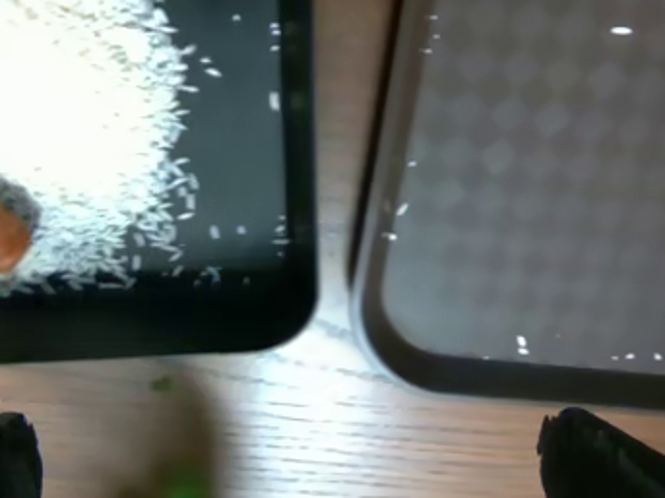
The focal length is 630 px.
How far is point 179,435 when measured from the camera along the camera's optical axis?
0.296 metres

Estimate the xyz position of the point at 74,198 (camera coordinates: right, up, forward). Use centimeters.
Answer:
(-10.3, 2.0, 24.5)

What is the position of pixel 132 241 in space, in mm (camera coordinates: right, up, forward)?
(-83, 3, 256)

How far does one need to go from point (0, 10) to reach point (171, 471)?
21.7cm

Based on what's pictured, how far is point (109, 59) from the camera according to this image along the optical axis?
224 mm

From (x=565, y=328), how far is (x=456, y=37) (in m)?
0.141

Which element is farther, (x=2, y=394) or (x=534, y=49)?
(x=2, y=394)

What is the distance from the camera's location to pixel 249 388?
290 mm

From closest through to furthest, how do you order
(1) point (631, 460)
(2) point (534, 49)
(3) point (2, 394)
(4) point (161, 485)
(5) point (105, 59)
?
(1) point (631, 460) < (5) point (105, 59) < (2) point (534, 49) < (3) point (2, 394) < (4) point (161, 485)

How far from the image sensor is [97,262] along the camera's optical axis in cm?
25.8

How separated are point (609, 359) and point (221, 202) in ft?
0.635

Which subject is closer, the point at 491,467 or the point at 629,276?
the point at 629,276

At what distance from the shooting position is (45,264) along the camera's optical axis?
0.255m

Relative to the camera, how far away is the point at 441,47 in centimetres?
24.0

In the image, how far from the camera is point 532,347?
0.297m

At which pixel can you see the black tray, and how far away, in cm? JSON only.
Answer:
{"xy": [49, 328], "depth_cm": 24.7}

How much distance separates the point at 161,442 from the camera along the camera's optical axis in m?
0.296

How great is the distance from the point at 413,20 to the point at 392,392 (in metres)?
0.166

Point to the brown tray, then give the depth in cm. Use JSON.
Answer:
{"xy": [631, 163], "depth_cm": 26.8}
